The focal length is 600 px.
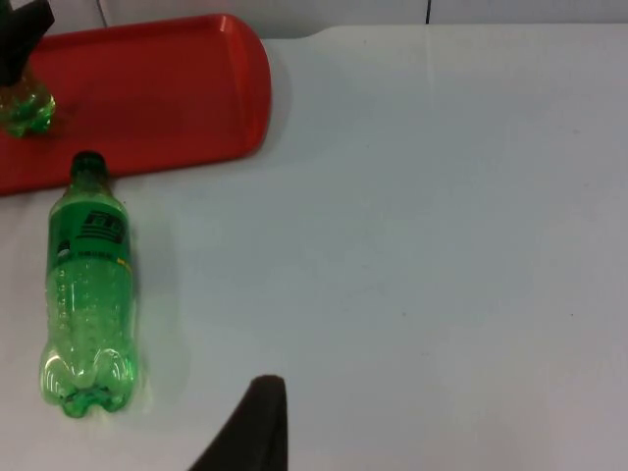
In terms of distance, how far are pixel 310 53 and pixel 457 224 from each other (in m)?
0.300

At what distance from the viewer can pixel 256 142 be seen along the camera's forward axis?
0.577 metres

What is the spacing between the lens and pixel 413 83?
65.1 centimetres

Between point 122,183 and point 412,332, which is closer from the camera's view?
point 412,332

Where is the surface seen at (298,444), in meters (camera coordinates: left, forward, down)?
(0.009, 0.401, 0.129)

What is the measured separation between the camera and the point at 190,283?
1.609ft

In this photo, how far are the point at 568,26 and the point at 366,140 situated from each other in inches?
12.37

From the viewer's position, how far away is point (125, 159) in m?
0.585

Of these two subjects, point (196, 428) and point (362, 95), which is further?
point (362, 95)

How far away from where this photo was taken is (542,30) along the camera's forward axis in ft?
2.317

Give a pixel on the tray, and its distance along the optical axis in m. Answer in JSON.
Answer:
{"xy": [177, 87], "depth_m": 0.658}

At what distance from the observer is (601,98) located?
24.54 inches

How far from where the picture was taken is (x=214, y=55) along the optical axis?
2.280 ft

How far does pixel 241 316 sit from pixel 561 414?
0.785ft

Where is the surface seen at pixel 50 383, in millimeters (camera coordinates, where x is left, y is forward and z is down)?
(174, 400, 87)

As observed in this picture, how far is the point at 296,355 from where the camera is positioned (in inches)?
17.49

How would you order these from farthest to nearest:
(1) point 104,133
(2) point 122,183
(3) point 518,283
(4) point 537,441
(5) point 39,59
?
(5) point 39,59, (1) point 104,133, (2) point 122,183, (3) point 518,283, (4) point 537,441

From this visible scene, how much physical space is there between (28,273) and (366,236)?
0.285 m
